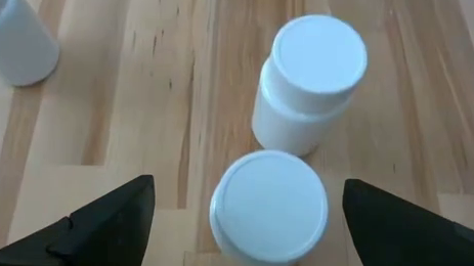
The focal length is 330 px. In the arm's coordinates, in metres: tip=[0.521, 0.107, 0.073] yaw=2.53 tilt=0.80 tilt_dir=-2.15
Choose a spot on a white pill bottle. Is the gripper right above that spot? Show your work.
White pill bottle: pixel (268, 206)
Going straight down, the gripper lands at: (255, 195)
Error right in the image ~ 0.003 m
Error up in the image ~ -0.005 m
Image right, in the arm's axes = (cos(yaw), sin(yaw)) = (cos(2.53), sin(2.53)) = (-0.819, 0.574)
Image up, in the arm's axes = (-sin(yaw), cos(yaw)) = (-0.574, -0.819)
Move = error right * image right + error up * image up = 0.003 * (-0.819, 0.574) + (-0.005) * (-0.574, -0.819) = (0.000, 0.006) m
Target = tip + move = (0.521, 0.107) + (0.000, 0.006) = (0.521, 0.113) m
Length of the move = sqrt(0.000**2 + 0.006**2) = 0.006 m
Lined up (within 0.02 m)? 0.006 < 0.02, so yes
